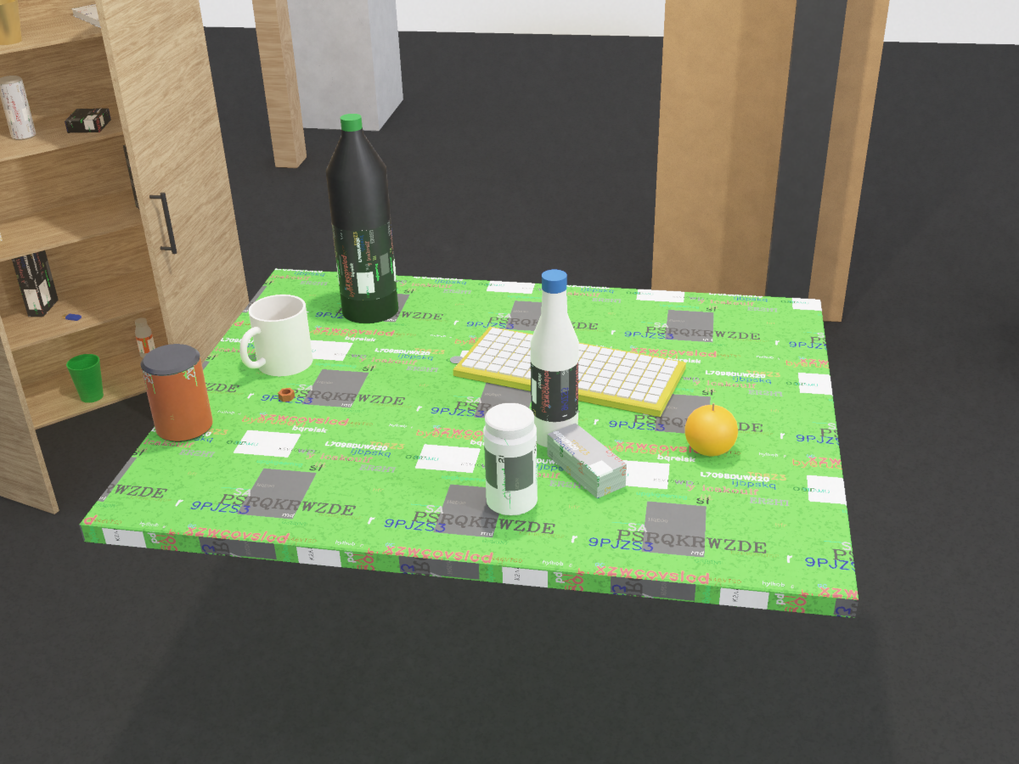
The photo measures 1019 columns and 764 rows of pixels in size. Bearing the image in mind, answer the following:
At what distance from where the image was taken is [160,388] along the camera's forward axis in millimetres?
1426

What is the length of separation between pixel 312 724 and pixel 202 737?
0.617 feet

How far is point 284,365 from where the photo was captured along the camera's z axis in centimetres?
159.8

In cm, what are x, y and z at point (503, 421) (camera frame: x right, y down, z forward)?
(-0.6, 4.4, 127.3)

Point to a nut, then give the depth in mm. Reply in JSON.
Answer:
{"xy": [286, 395], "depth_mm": 1545}

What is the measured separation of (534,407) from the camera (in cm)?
142.7

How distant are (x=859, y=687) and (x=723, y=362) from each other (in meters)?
0.771

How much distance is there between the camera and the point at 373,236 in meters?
1.659

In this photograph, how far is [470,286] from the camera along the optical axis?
1.828 metres

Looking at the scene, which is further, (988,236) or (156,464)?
(988,236)

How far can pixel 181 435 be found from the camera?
1.464 metres

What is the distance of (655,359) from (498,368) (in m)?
0.220

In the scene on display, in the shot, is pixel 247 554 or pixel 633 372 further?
pixel 633 372

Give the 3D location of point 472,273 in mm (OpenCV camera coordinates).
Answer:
(-112, -329, 3437)

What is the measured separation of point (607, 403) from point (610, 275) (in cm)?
193.0

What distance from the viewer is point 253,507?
1355 mm

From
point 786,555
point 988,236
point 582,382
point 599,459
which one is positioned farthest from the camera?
point 988,236

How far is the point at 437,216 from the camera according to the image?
3.803 metres

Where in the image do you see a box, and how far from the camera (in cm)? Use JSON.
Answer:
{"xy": [587, 460], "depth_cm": 135.9}
